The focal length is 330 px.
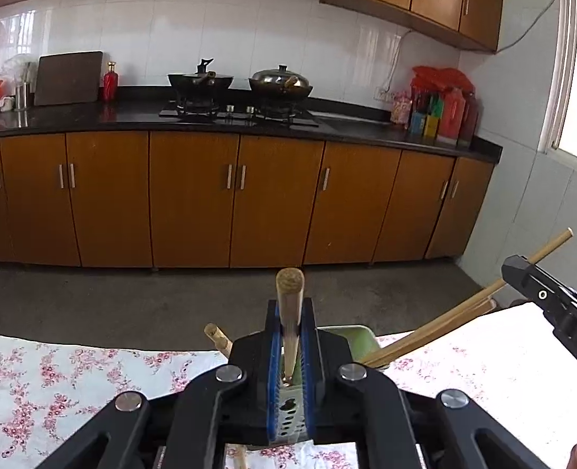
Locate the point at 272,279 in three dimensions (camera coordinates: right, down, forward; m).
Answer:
(-0.084, 0.228, 1.661)

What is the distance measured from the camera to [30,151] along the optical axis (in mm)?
1039

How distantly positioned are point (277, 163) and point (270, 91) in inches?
14.54

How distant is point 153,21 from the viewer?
137.7cm

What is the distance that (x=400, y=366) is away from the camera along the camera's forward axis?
45.9 centimetres

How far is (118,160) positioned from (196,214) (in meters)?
0.424

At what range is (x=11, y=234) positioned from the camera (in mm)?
1174

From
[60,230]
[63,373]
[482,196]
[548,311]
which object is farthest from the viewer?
[482,196]

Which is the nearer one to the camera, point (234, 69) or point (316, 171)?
point (316, 171)

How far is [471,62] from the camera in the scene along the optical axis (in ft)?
5.881

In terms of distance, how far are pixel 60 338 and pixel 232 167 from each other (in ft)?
3.382

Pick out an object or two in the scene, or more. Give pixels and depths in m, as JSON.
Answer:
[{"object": "pale green perforated holder", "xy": [289, 418], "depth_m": 0.289}, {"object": "dark counter", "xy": [239, 122], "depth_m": 1.300}, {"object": "wooden chopstick", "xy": [289, 291], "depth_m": 0.106}]

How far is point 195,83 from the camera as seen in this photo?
126.5cm

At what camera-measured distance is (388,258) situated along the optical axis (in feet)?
6.030

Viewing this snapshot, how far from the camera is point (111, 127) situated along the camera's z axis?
111.8 cm

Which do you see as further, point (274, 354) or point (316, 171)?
point (316, 171)

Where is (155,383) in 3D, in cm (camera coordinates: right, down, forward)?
(-17.1, 19.3, 36.5)

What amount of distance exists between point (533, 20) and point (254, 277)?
2255 millimetres
